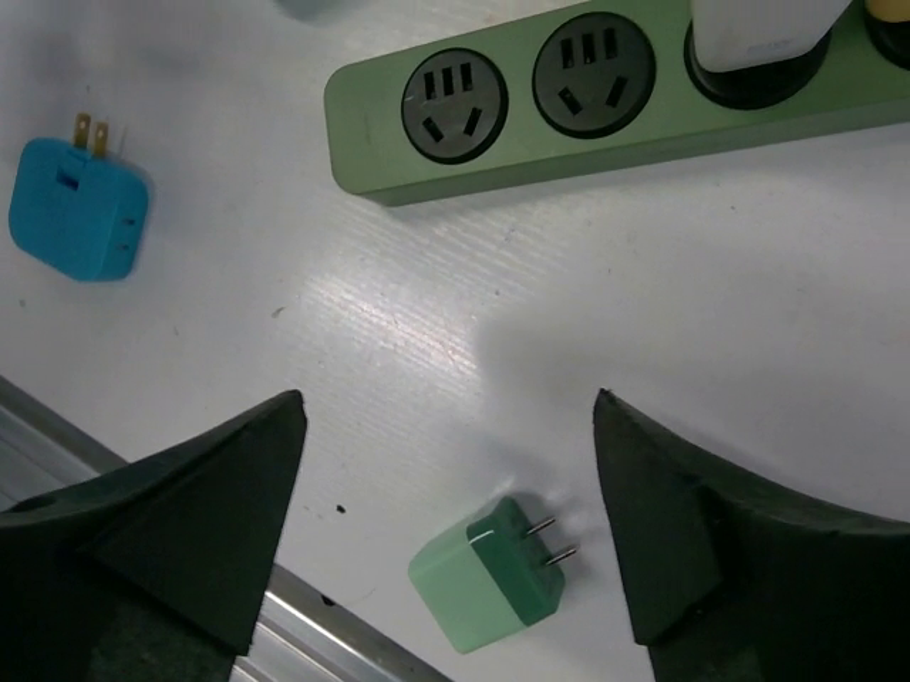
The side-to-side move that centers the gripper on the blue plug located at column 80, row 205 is 17 cm to the left.
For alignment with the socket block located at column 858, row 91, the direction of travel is right.
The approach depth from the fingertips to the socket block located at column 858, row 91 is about 7 cm.
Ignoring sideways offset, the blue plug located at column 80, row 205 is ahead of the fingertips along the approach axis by 13 cm.
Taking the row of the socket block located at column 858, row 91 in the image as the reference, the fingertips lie below it.
